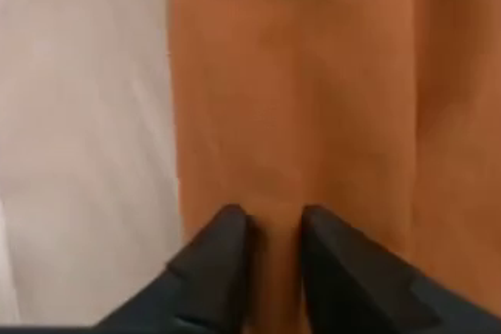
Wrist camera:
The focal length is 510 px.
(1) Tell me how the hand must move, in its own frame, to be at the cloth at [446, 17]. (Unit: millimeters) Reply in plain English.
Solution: 41 mm to the right, 40 mm up and 27 mm forward, gripper frame.
